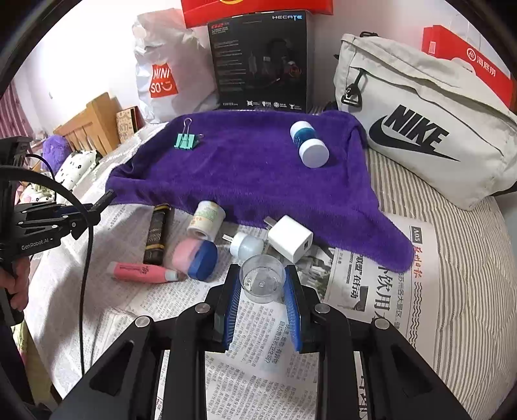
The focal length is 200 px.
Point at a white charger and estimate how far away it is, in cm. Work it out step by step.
Position in the image: (288, 236)
Edge pixels: (275, 248), (296, 221)
Apparent size = sqrt((296 - 275)^2 + (248 - 221)^2) = 34 px
True size: about 2.8 cm
Distance = focal length * true size / apparent size = 200 * 2.8 / 34 = 16.5 cm
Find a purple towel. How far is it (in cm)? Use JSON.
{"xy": [246, 165], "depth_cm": 25.6}
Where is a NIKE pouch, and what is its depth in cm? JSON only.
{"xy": [420, 126], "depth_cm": 18.1}
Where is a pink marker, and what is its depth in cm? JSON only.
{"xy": [144, 273], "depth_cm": 15.6}
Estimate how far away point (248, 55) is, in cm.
30.2
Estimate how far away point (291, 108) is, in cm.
37.4
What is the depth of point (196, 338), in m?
0.059
